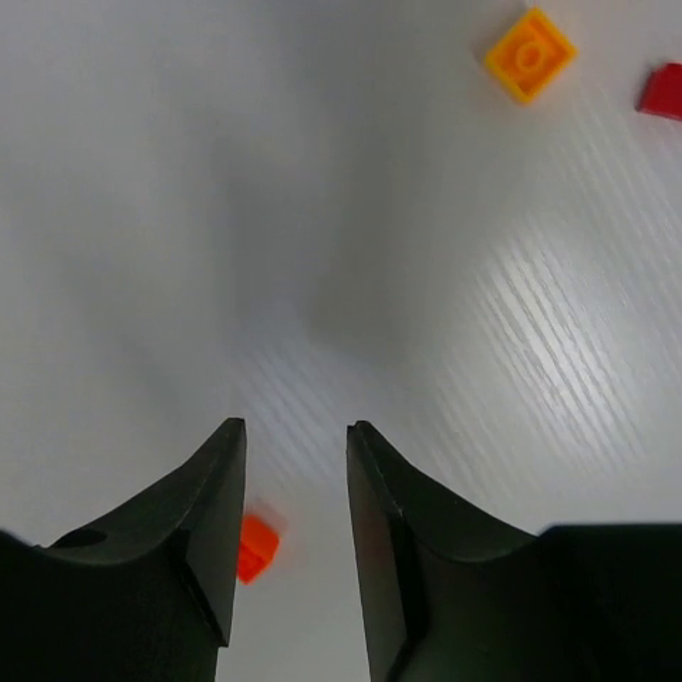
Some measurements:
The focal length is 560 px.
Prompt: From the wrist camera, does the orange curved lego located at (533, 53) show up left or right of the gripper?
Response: right

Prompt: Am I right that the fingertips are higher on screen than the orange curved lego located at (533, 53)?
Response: no

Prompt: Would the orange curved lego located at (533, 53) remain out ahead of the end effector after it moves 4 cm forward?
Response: yes

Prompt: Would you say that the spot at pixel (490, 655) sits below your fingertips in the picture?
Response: yes

